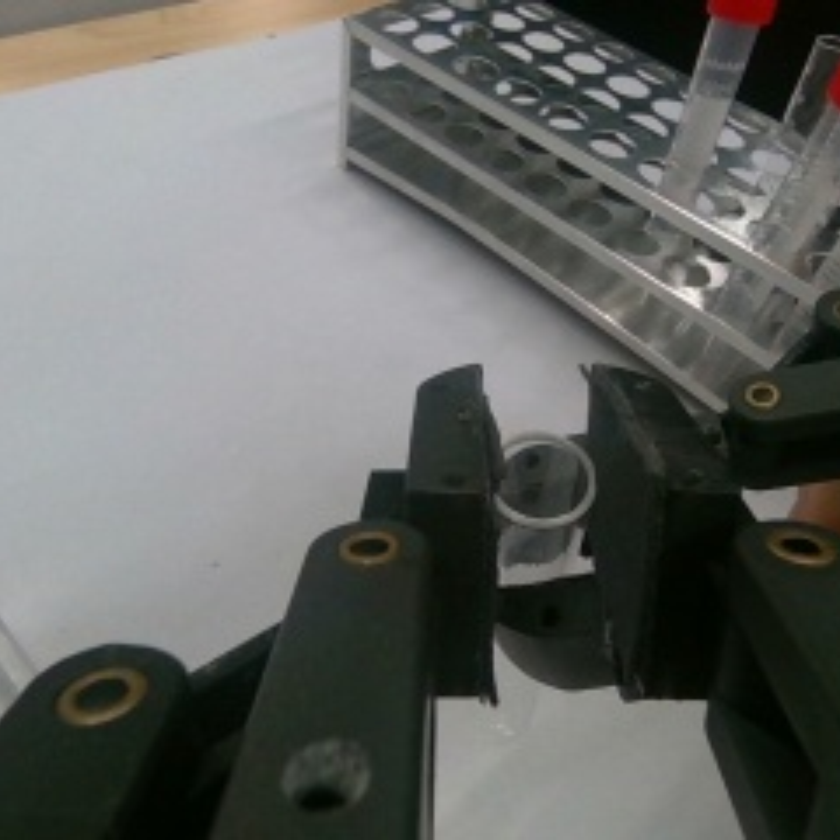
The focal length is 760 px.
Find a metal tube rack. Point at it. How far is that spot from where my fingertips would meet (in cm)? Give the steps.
Where the fingertips would meet: pixel (525, 434), depth ≈ 11.2 cm
Metal tube rack: pixel (505, 113), depth ≈ 29.7 cm
Forward = object depth − fingertip depth = 29.7 − 11.2 = 18.5 cm
Right of the fingertips ≈ 0.9 cm
Down from the fingertips ≈ -12.2 cm
Distance = √(forward² + right² + down²) = √(18.5² + 0.9² + (-12.2)²) = 22.2 cm
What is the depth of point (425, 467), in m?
0.084
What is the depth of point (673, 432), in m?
0.090
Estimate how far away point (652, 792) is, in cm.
20.5
